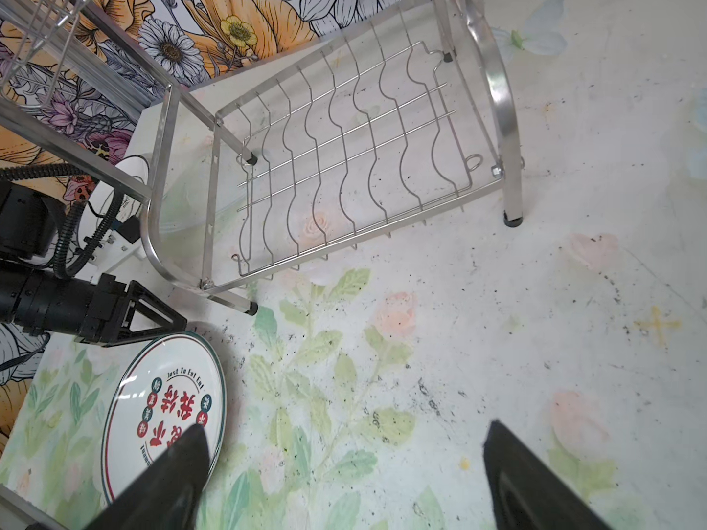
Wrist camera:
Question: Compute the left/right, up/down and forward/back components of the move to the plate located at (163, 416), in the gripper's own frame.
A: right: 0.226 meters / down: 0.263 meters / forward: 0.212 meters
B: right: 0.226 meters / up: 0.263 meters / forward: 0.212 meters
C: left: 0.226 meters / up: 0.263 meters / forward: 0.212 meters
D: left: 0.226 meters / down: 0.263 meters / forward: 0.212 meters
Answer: D

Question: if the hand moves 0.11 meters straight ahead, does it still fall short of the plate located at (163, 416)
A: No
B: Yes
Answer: B

